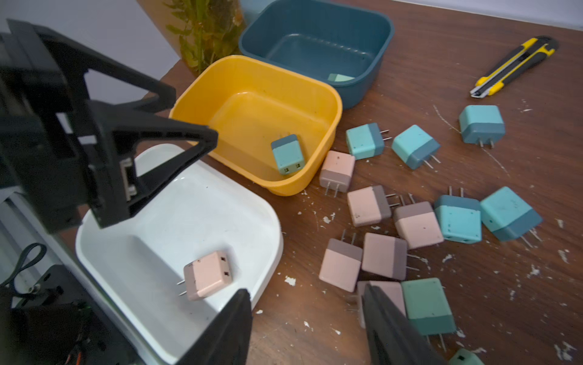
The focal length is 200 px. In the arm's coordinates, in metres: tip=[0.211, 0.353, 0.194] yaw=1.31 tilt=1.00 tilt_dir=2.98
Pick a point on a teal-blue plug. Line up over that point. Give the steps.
Teal-blue plug: pixel (482, 128)
Spot straight below the gripper: (324, 307)
Error right in the picture ~ 0.237 m
Error up in the picture ~ 0.206 m
Picture right, in the arm's axes = (cos(yaw), sin(yaw)) = (cos(1.31), sin(1.31)) = (0.258, 0.966)
Picture up, in the arm's axes = (-sin(yaw), cos(yaw)) = (-0.966, 0.258)
Move = error right * picture right + error up * picture up = 0.237 * (0.258, 0.966) + 0.206 * (-0.966, 0.258) = (-0.138, 0.282) m
New position = tip + move = (0.211, 0.353) + (-0.138, 0.282) = (0.073, 0.635) m
Length of the move = sqrt((-0.138)**2 + 0.282**2) = 0.314 m
Lined up to begin with (within 0.02 m)? 0.314 >= 0.02, so no
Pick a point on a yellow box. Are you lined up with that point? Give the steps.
Yellow box: pixel (260, 103)
Spot straight below the gripper: (324, 307)
Error right in the picture ~ -0.106 m
Error up in the picture ~ 0.322 m
Picture right, in the arm's axes = (cos(yaw), sin(yaw)) = (cos(1.31), sin(1.31)) = (0.258, 0.966)
Picture up, in the arm's axes = (-sin(yaw), cos(yaw)) = (-0.966, 0.258)
Move = error right * picture right + error up * picture up = -0.106 * (0.258, 0.966) + 0.322 * (-0.966, 0.258) = (-0.338, -0.019) m
New position = tip + move = (0.211, 0.353) + (-0.338, -0.019) = (-0.127, 0.334) m
Length of the move = sqrt((-0.338)**2 + (-0.019)**2) = 0.339 m
Lined up (within 0.02 m)? 0.339 >= 0.02, so no
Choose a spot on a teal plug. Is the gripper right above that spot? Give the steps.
Teal plug: pixel (286, 148)
Spot straight below the gripper: (324, 307)
Error right in the picture ~ -0.044 m
Error up in the picture ~ 0.195 m
Picture right, in the arm's axes = (cos(yaw), sin(yaw)) = (cos(1.31), sin(1.31)) = (0.258, 0.966)
Picture up, in the arm's axes = (-sin(yaw), cos(yaw)) = (-0.966, 0.258)
Move = error right * picture right + error up * picture up = -0.044 * (0.258, 0.966) + 0.195 * (-0.966, 0.258) = (-0.200, 0.008) m
New position = tip + move = (0.211, 0.353) + (-0.200, 0.008) = (0.011, 0.361) m
Length of the move = sqrt((-0.200)**2 + 0.008**2) = 0.200 m
Lined up (within 0.02 m)? 0.200 >= 0.02, so no
